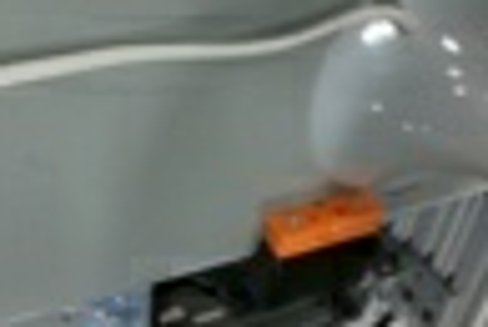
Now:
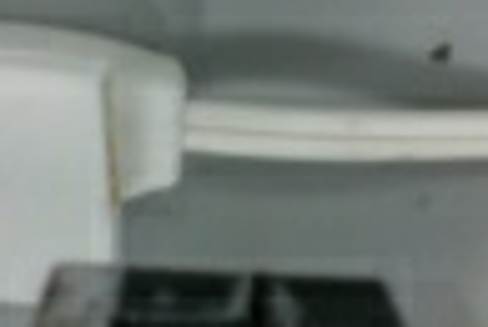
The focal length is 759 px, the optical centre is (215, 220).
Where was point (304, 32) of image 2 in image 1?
out of view
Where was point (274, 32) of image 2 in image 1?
out of view
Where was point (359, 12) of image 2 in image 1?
out of view
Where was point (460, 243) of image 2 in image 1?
out of view
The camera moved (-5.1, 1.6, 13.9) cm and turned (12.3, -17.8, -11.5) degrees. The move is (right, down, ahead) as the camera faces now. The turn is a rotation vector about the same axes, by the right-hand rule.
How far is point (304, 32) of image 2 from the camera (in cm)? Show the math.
Match in image 1: out of view, so can't triangulate
Depth by eye ≈ 10.7 cm
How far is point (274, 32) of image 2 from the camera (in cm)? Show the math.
Match in image 1: out of view, so can't triangulate
Depth by eye ≈ 10.7 cm
